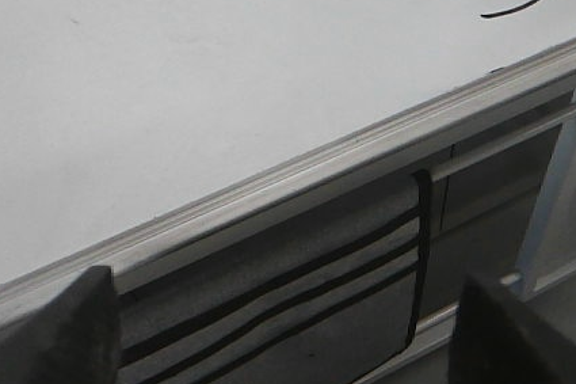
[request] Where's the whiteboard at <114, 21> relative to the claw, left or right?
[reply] Left.
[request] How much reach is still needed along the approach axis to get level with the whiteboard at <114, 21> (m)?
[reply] 0.206 m.
